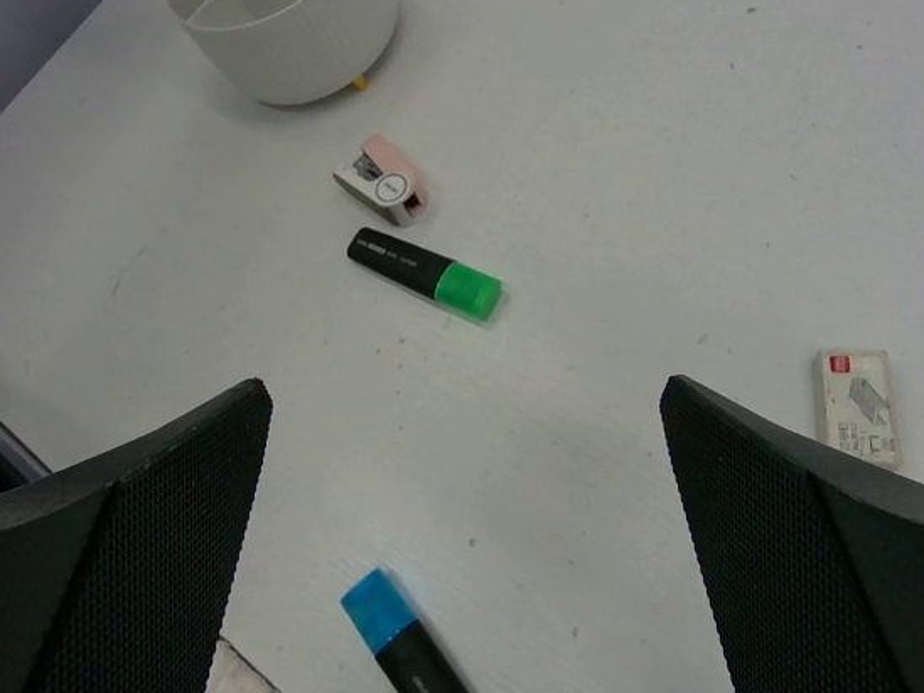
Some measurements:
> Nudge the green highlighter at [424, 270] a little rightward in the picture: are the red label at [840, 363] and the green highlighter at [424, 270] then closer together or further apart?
Closer together
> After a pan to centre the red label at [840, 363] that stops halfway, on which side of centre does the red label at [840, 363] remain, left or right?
Right
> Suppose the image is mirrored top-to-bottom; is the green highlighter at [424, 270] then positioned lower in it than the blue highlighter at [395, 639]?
Yes
